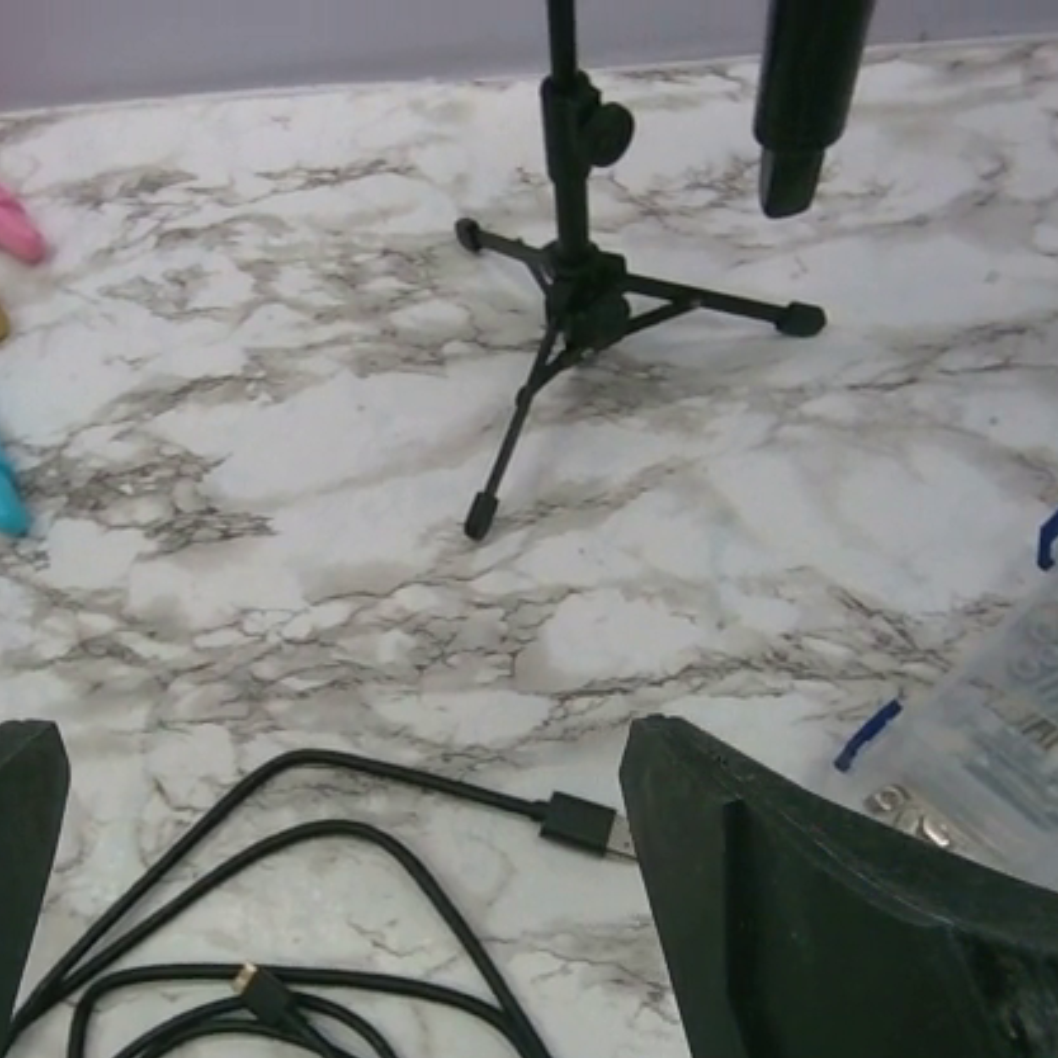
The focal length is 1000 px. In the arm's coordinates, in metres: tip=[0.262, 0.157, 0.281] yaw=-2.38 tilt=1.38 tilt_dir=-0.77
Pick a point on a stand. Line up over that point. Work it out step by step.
Stand: pixel (587, 285)
Spot straight below the gripper: (516, 994)
Error right in the image: about 0.060 m
Error up in the image: about 0.284 m
Image right, in the arm's axes = (cos(yaw), sin(yaw)) = (cos(-2.38), sin(-2.38)) = (-0.724, -0.690)
Image up, in the arm's axes = (-sin(yaw), cos(yaw)) = (0.690, -0.724)
Move = error right * image right + error up * image up = 0.060 * (-0.724, -0.690) + 0.284 * (0.690, -0.724) = (0.153, -0.247) m
Target = tip + move = (0.262, 0.157) + (0.153, -0.247) = (0.415, -0.090) m
Distance to move = sqrt(0.153^2 + (-0.247)^2) = 0.291 m
Lined up to begin with (within 0.02 m)? 0.291 >= 0.02, so no
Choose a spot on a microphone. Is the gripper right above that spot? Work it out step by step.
Microphone: pixel (808, 133)
Spot straight below the gripper: (516, 994)
Error right in the image: about 0.135 m
Error up in the image: about 0.255 m
Image right, in the arm's axes = (cos(yaw), sin(yaw)) = (cos(-2.38), sin(-2.38)) = (-0.724, -0.690)
Image up, in the arm's axes = (-sin(yaw), cos(yaw)) = (0.690, -0.724)
Move = error right * image right + error up * image up = 0.135 * (-0.724, -0.690) + 0.255 * (0.690, -0.724) = (0.078, -0.278) m
Target = tip + move = (0.262, 0.157) + (0.078, -0.278) = (0.340, -0.121) m
Distance to move = sqrt(0.078^2 + (-0.278)^2) = 0.289 m
Lined up (within 0.02 m)? 0.289 >= 0.02, so no
